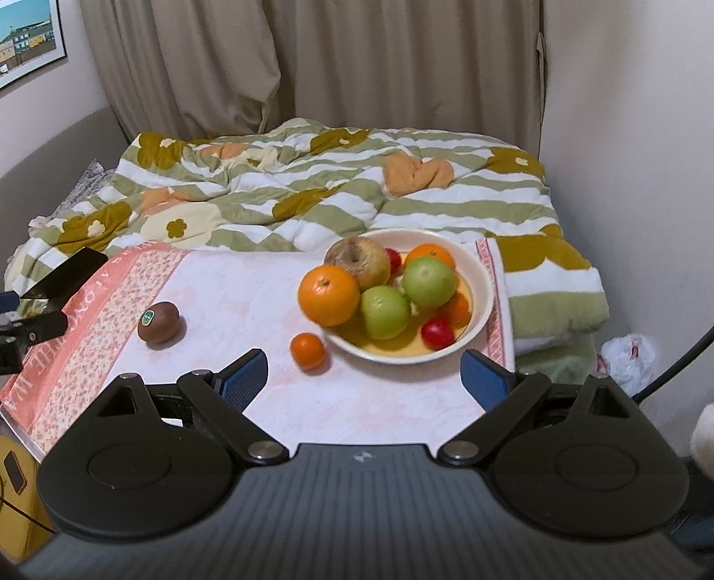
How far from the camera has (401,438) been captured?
26.9cm

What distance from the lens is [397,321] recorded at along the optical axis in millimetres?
317

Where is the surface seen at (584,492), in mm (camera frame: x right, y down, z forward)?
(38, 36, 38)

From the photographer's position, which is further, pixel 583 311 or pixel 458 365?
pixel 583 311

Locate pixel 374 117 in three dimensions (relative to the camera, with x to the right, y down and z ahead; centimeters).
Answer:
(5.6, -72.6, 138.2)

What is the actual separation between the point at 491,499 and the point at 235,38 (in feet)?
5.023

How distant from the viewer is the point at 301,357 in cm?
31.5

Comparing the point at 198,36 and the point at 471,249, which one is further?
the point at 198,36

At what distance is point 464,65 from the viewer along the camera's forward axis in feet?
3.699

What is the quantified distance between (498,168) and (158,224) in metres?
1.063

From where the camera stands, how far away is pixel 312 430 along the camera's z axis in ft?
0.923

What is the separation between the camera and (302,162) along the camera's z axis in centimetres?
113.2

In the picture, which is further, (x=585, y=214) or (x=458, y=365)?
(x=585, y=214)

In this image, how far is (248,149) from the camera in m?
1.161

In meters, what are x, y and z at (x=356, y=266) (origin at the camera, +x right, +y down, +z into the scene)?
(-0.006, -0.012, 0.347)

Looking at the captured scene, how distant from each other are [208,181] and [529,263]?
1.020 m

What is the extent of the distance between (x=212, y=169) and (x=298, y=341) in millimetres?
1022

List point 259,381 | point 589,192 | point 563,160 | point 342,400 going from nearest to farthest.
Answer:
1. point 259,381
2. point 342,400
3. point 589,192
4. point 563,160

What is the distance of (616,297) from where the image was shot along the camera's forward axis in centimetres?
67.7

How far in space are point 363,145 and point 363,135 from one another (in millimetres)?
126

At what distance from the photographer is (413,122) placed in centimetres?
134.7

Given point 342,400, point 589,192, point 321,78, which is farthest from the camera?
point 321,78

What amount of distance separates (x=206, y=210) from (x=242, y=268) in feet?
1.790
